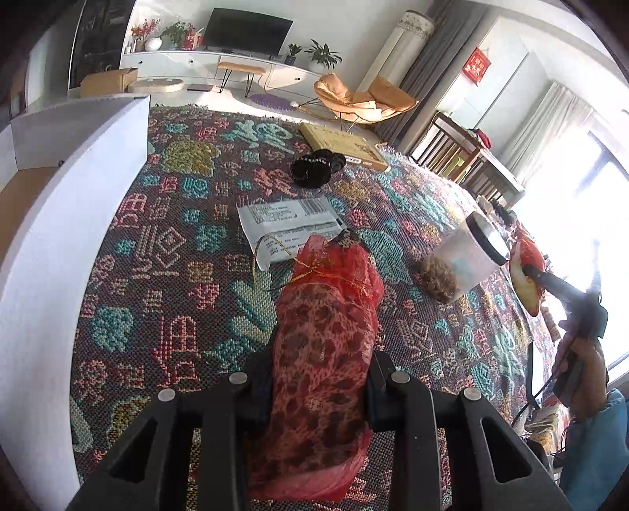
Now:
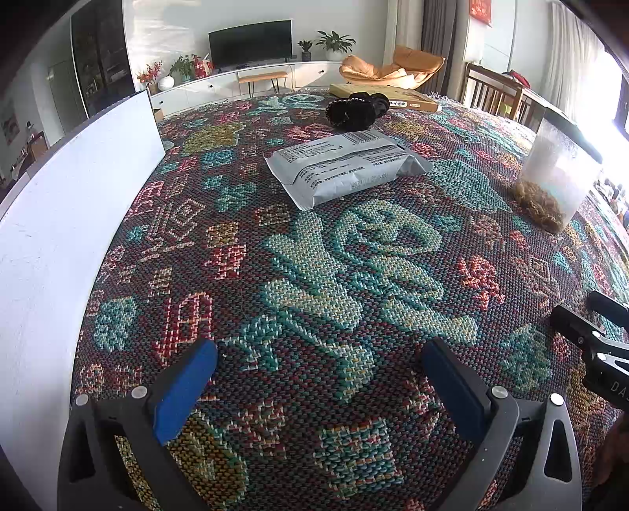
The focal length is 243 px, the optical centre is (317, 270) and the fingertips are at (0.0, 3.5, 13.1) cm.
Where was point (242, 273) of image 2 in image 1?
[217, 307]
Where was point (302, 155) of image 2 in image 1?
[266, 218]
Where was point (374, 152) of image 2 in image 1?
[319, 228]
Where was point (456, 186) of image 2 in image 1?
[373, 257]
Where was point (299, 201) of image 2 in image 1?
[260, 260]
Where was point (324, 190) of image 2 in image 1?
[278, 258]
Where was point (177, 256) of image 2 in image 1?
[165, 282]
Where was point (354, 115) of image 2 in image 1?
[313, 176]
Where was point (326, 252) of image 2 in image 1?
[272, 301]
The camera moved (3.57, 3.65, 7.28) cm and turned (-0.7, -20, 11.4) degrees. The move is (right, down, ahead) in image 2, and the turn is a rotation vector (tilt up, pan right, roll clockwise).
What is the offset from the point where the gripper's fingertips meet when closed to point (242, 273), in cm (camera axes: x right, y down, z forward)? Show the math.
Match in image 1: (217, 307)
Lens distortion: too large to triangulate
Depth ≈ 13.6 cm
Right of the camera ≈ -4.4 cm
Down from the camera ≈ 0.2 cm
Offset = (right, down, depth) - fingertips = (-4.4, 0.2, 13.6) - (0.0, 3.5, 13.1) = (-4.4, -3.3, 0.5) cm
If I closed now, would that point be between the fingertips? no
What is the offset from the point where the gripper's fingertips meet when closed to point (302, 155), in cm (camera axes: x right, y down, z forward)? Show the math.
Match in image 1: (266, 218)
Lens distortion: too large to triangulate
Depth ≈ 17.6 cm
Right of the camera ≈ -1.2 cm
Down from the camera ≈ -9.1 cm
Offset = (right, down, depth) - fingertips = (-1.2, -9.1, 17.6) - (0.0, 3.5, 13.1) = (-1.2, -12.6, 4.5) cm
If I closed now, would that point be between the fingertips? no
